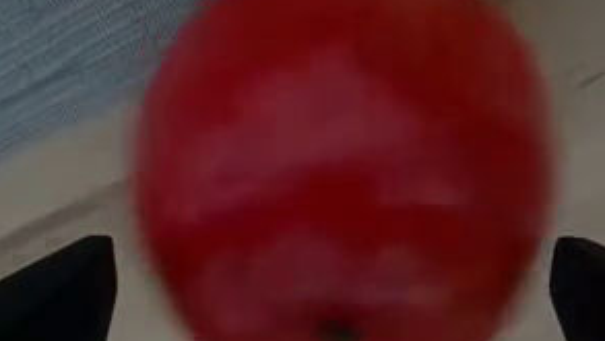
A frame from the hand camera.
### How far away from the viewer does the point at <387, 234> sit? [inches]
3.7 inches

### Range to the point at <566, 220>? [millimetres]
187 millimetres

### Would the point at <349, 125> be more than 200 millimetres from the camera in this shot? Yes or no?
no

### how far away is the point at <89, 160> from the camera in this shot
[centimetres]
17.5 centimetres

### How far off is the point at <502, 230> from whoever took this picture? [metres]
0.099 metres

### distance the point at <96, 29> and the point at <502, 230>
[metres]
0.110 metres

